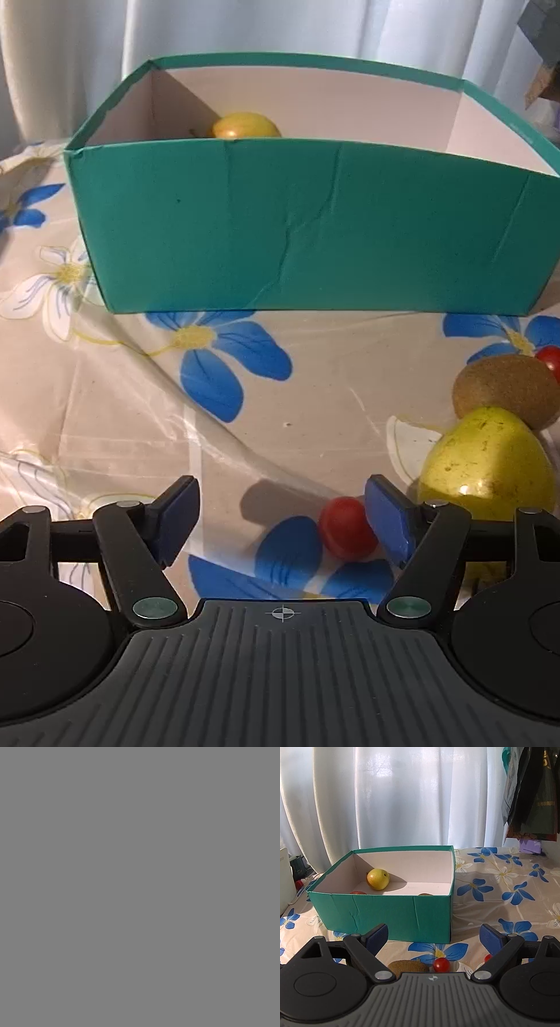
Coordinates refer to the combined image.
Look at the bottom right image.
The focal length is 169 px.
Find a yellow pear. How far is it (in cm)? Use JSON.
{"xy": [378, 879], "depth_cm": 41.6}
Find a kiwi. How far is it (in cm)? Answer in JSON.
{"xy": [408, 966], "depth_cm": 22.5}
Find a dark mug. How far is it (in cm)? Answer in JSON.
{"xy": [298, 867], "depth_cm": 52.9}
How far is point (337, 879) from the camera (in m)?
0.378
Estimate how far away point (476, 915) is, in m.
0.350
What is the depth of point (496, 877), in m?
0.474
